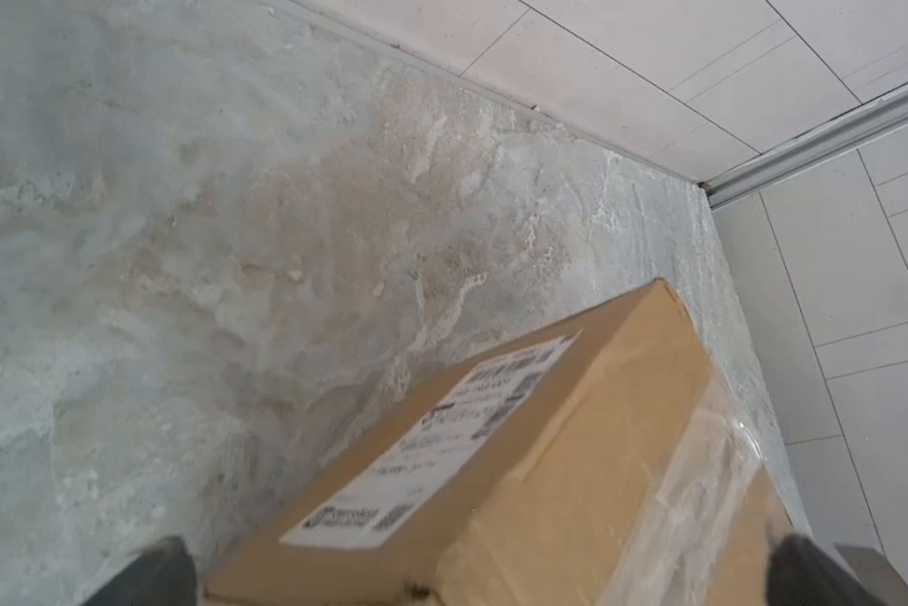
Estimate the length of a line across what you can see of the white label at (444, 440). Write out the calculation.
Real span ~ 12.3 cm
Endpoints: (323, 548), (560, 338)
Span in pixels = sqrt((560 - 323)**2 + (548 - 338)**2) = 317 px
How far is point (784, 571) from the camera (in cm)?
8.8
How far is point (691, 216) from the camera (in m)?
0.726
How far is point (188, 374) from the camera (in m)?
0.271
